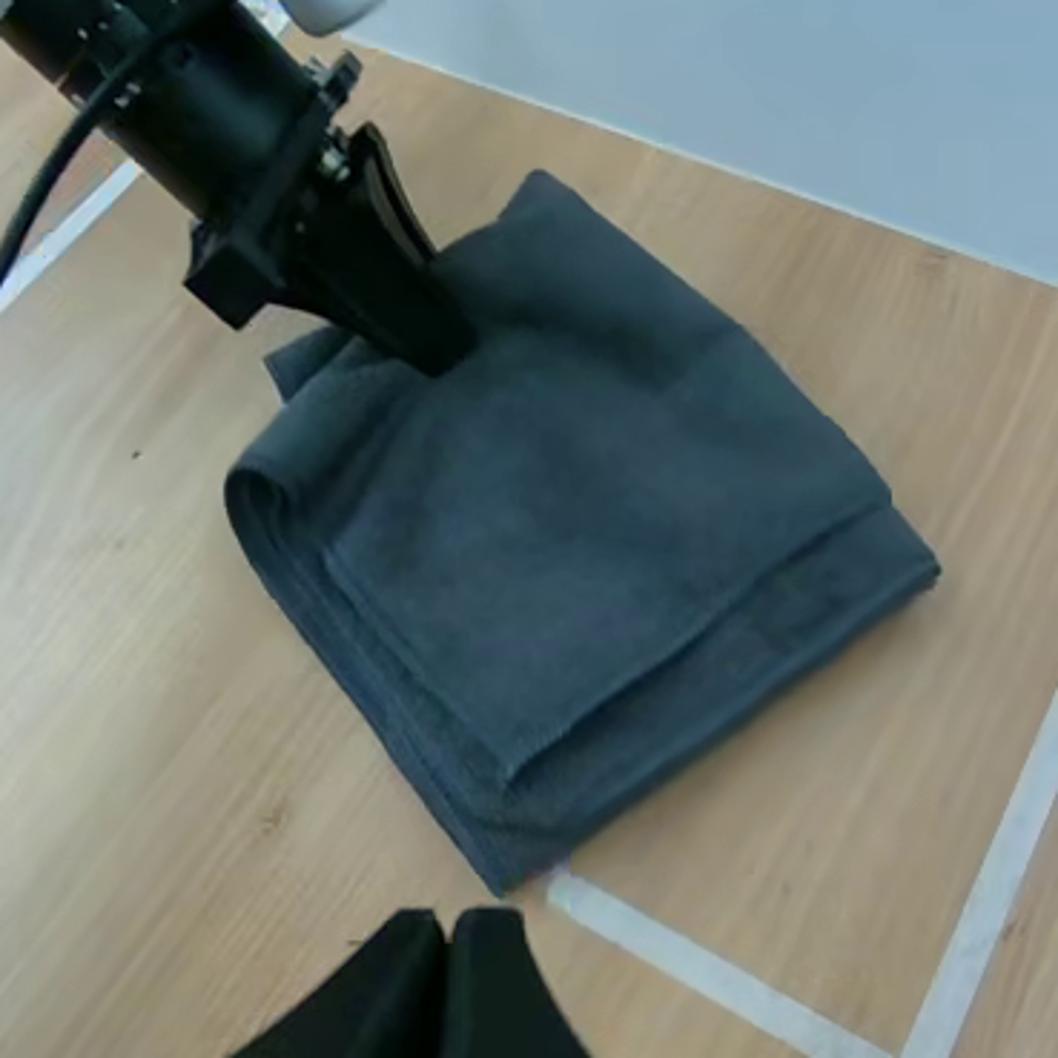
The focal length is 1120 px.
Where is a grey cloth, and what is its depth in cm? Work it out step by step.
Location: (566, 551)
Edges: (331, 669), (764, 349)
Apparent span = sqrt((764 - 331)^2 + (669 - 349)^2) = 538 px
Real span: about 18.4 cm
Depth = focal length * real span / apparent span = 1120 * 18.4 / 538 = 38.3 cm
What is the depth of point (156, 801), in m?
0.36
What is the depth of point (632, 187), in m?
0.47
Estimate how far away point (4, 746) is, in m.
0.37
